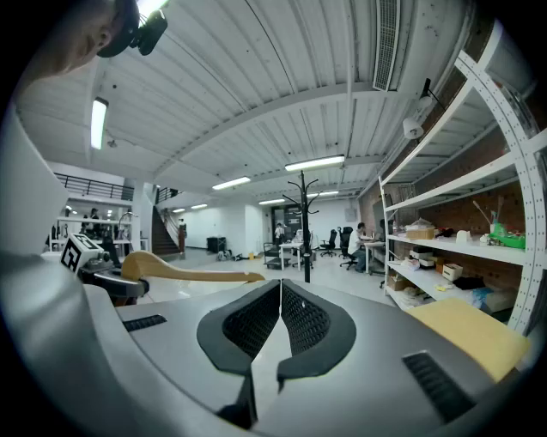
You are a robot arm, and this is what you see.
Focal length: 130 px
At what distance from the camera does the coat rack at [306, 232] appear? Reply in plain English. The coat rack at [306, 232] sits 1.10 metres from the camera.
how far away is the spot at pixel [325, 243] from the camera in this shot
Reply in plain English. Relative to the camera, the spot at pixel [325, 243] sits at a depth of 5.57 metres.
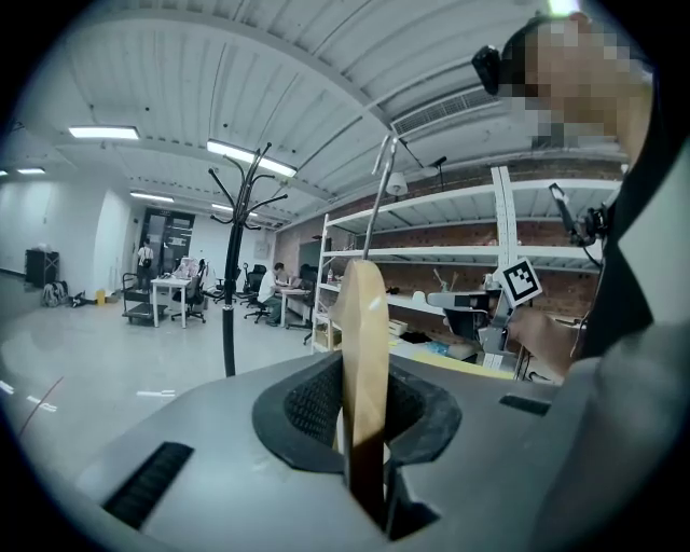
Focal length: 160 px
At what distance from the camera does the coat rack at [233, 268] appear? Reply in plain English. The coat rack at [233, 268] sits 0.61 metres from the camera.
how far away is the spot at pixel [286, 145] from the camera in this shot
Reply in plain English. Relative to the camera, the spot at pixel [286, 145] sits at a depth of 1.84 metres.
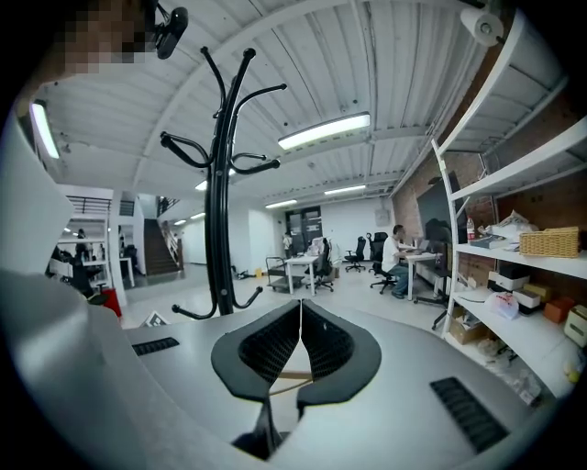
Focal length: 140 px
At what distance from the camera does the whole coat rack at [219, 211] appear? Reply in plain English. The whole coat rack at [219, 211] sits 0.26 metres from the camera.
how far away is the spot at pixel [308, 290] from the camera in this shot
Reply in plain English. Relative to the camera, the spot at pixel [308, 290] sits at a depth of 2.97 metres.
